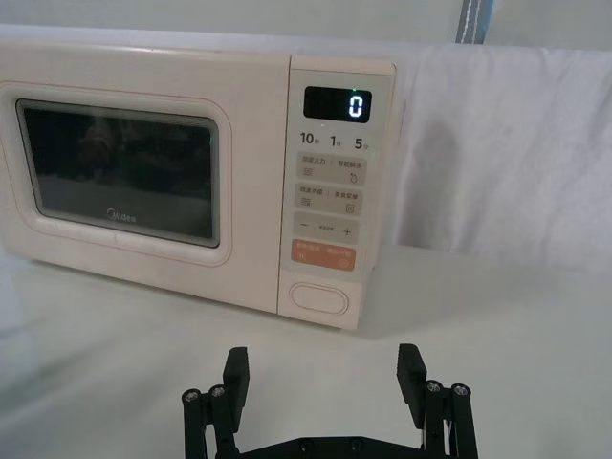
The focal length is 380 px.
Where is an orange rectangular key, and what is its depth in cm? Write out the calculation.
Location: (323, 255)
Opposite edges: (292, 249), (354, 260)
Size in pixels = √((354 − 292)² + (260 − 249)²) = 63 px
Physical size ≈ 5.7 cm
Depth = focal length × physical size ÷ size in pixels = 380 × 5.7 ÷ 63 = 34.4 cm
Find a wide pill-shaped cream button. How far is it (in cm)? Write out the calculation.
Location: (319, 297)
Opposite edges: (289, 292), (348, 304)
Size in pixels = √((348 − 289)² + (304 − 292)²) = 60 px
Physical size ≈ 5.7 cm
Depth = focal length × physical size ÷ size in pixels = 380 × 5.7 ÷ 60 = 36.1 cm
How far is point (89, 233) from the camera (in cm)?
40.5
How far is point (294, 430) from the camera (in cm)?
27.2
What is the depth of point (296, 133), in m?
0.306
